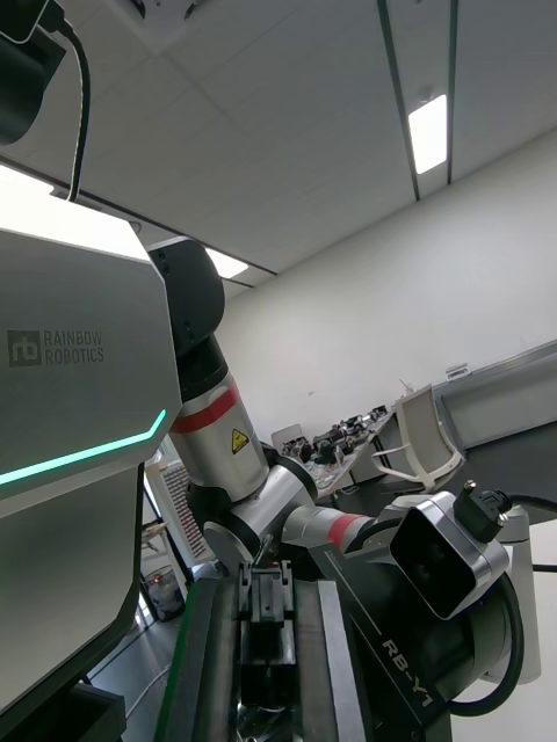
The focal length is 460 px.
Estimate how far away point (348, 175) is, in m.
3.519
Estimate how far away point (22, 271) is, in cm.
19.4
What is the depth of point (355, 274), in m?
4.832
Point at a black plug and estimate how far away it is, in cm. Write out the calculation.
Pixel: (484, 516)
Endpoints: (468, 529), (494, 490)
Span in pixels = √((494 − 468)² + (529 − 490)²) = 47 px
Physical span ≈ 2.1 cm
Distance from the camera = focal length × physical span / span in pixels = 460 × 2.1 / 47 = 20.6 cm
